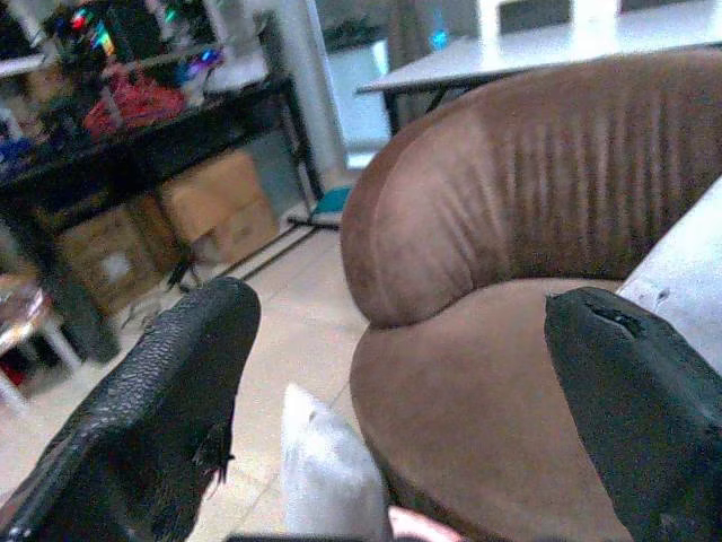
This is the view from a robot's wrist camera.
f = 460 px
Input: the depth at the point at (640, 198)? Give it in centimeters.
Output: Approximately 78.3 cm.
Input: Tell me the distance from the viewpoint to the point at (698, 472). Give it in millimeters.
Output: Approximately 65 mm.
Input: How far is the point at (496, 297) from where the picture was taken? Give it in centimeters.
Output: Approximately 88.1 cm.
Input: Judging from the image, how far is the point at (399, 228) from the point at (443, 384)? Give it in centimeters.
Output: Approximately 27.5 cm.
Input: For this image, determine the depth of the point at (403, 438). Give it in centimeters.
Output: Approximately 65.6 cm.
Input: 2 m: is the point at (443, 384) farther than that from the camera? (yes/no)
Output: No.
